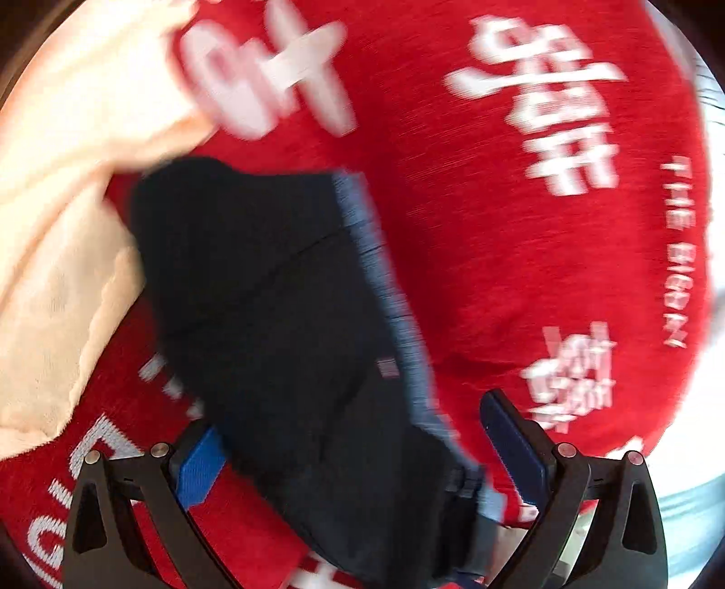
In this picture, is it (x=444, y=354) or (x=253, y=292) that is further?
(x=444, y=354)

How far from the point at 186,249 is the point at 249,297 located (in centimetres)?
3.8

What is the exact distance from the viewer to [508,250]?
0.238 metres

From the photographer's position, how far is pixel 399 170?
0.240 metres

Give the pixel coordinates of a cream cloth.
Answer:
(59,236)

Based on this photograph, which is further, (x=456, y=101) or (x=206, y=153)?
(x=456, y=101)

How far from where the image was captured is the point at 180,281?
0.099m

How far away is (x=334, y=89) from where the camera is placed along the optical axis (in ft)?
0.686

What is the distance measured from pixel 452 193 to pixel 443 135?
5.7cm

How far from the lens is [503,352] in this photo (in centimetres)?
28.9

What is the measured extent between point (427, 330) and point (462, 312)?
0.161 ft

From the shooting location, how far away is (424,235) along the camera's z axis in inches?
10.49

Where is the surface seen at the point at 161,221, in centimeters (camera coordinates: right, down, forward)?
(-8.7, -3.8, 9.4)

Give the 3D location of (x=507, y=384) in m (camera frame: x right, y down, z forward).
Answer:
(0.184, 0.096, 0.306)

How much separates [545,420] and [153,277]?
440 millimetres

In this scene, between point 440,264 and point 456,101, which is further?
point 440,264

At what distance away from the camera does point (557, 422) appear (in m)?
0.300

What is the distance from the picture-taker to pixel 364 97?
208 mm

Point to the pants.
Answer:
(272, 308)
